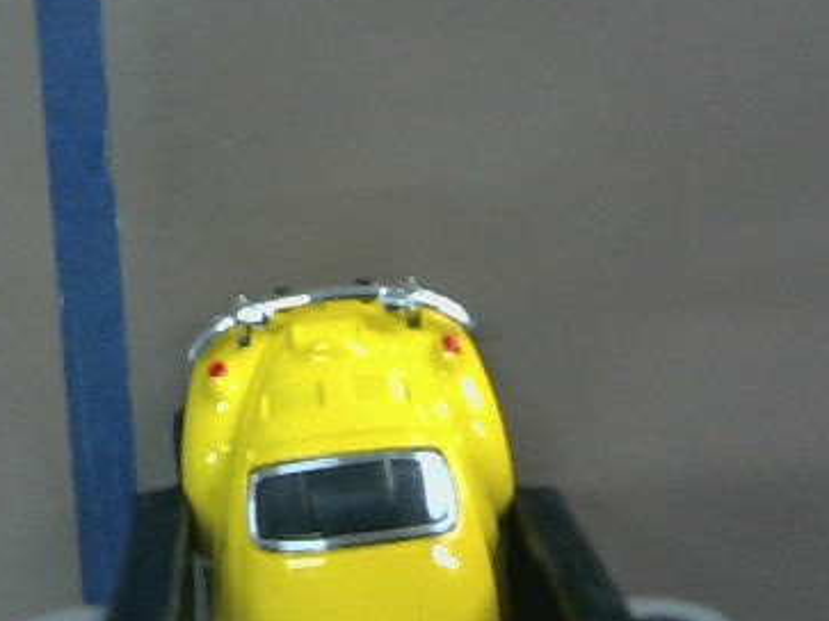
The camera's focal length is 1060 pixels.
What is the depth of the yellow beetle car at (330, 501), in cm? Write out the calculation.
Actual size ≈ 4.4 cm
Edge pixels: (191, 506), (511, 496)
Size in pixels = √((511 − 191)² + (506 − 496)²) = 320 px
Distance = focal length × actual size ÷ size in pixels = 1060 × 4.4 ÷ 320 = 14.6 cm
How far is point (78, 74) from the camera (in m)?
0.16
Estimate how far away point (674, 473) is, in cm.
16.6
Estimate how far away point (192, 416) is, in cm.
15.0
